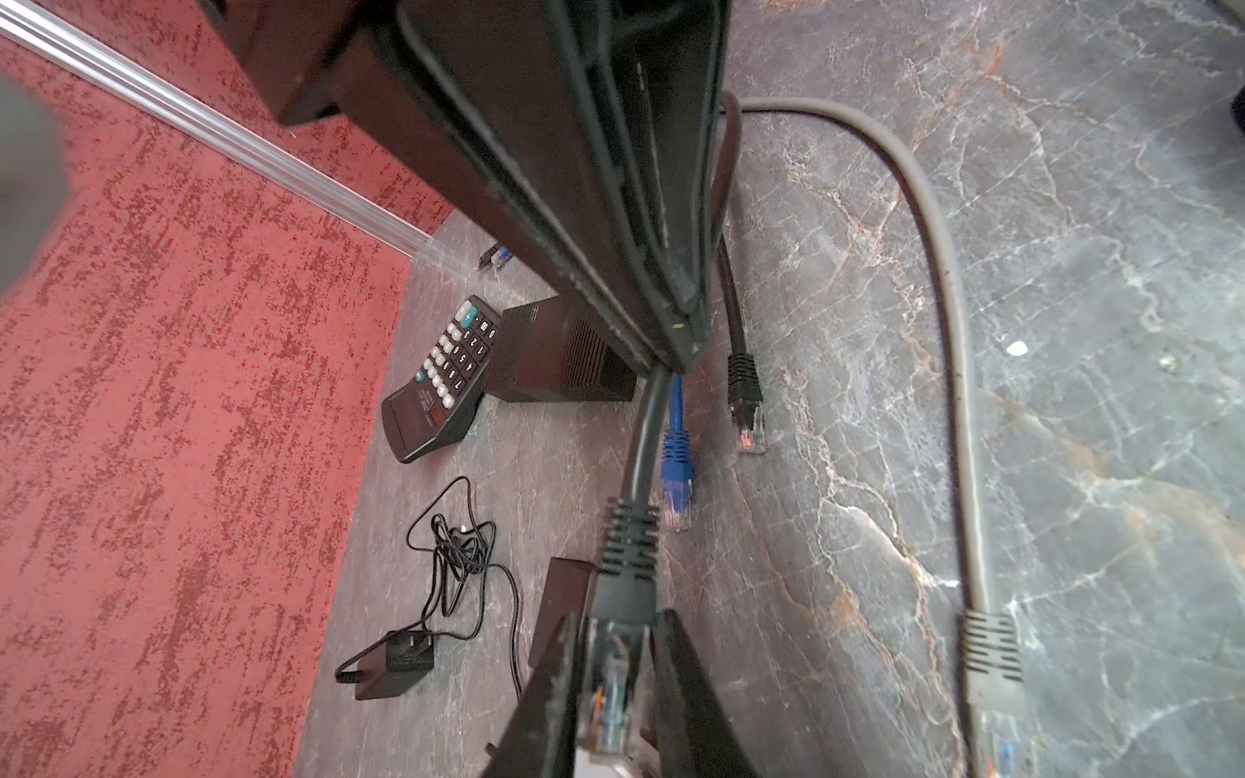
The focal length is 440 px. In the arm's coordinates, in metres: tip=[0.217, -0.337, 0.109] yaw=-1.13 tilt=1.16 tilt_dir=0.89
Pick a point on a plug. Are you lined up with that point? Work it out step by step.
Plug: pixel (610, 688)
Going straight down, the gripper lands at: (809, 640)
Offset right in the picture ≈ 0.007 m (as if seen from straight overhead; perspective puts the point's pixel left of the landing spot)
Offset up in the picture ≈ -0.008 m
Picture right, in the arm's axes = (cos(yaw), sin(yaw)) = (cos(-1.13), sin(-1.13)) = (0.427, -0.904)
Picture up, in the arm's axes = (-sin(yaw), cos(yaw)) = (0.904, 0.427)
Move = offset right × picture right + offset up × picture up = 0.007 × (0.427, -0.904) + (-0.008) × (0.904, 0.427) = (-0.004, -0.010) m
New position = tip + move = (0.217, -0.337) + (-0.004, -0.010) = (0.213, -0.347) m
Distance to move = √((-0.004)² + (-0.010)²) = 0.011 m
Lined up (within 0.02 m)? 0.011 < 0.02, so yes
